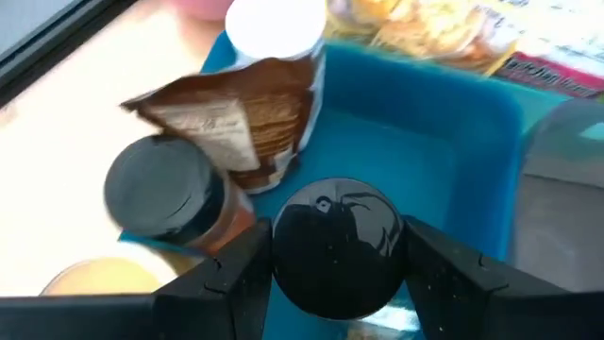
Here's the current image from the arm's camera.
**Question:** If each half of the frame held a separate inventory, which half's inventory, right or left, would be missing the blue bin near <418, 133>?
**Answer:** left

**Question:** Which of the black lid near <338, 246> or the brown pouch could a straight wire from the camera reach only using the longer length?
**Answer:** the brown pouch

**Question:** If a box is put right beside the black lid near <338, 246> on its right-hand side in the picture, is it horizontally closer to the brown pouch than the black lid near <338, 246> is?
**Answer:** no

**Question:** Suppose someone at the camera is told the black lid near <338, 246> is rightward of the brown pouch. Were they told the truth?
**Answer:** yes

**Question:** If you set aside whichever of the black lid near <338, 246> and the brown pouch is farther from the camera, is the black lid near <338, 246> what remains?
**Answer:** yes

